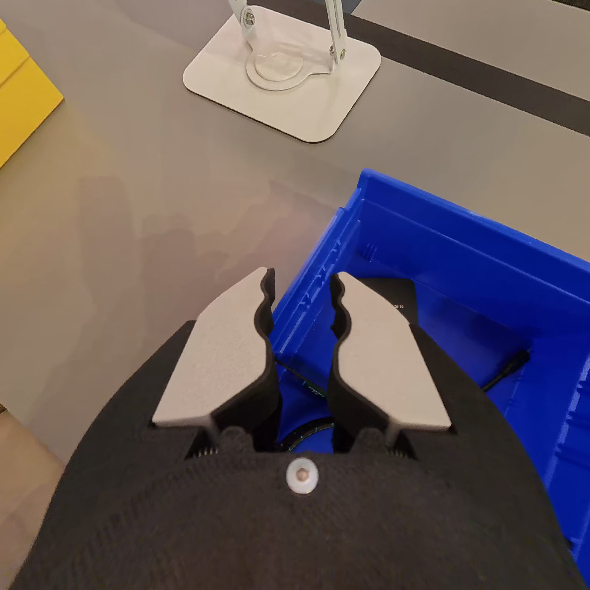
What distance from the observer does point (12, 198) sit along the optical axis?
33.4 centimetres

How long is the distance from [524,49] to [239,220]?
0.414 m

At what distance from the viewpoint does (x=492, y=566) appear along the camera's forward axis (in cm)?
3.9

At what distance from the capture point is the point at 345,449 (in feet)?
0.736

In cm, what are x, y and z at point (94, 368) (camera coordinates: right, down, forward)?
(-20.0, 7.4, 27.1)

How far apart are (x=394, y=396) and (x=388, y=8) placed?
52.1cm

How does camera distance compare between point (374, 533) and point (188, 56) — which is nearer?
point (374, 533)

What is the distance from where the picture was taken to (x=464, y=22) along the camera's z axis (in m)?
0.339

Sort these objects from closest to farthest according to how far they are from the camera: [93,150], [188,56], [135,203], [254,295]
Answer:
[254,295] < [135,203] < [93,150] < [188,56]

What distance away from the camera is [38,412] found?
26.5 cm

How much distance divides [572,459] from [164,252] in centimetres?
37.8

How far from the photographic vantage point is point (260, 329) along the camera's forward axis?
3.55 inches

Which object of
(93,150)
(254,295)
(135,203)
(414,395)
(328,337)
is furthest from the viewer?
(93,150)

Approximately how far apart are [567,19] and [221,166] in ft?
1.568

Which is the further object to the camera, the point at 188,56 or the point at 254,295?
the point at 188,56

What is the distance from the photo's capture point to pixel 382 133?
30.9 centimetres

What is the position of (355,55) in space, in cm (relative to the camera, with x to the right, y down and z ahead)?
(7.9, -30.8, 33.7)

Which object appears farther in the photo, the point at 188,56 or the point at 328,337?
the point at 188,56

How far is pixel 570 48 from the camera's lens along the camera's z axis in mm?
313

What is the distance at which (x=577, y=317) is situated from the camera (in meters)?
0.183

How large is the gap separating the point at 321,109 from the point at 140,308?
0.312m

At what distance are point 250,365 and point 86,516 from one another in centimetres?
4.2

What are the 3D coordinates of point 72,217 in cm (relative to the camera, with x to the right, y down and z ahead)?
(-26.1, -9.1, 31.9)
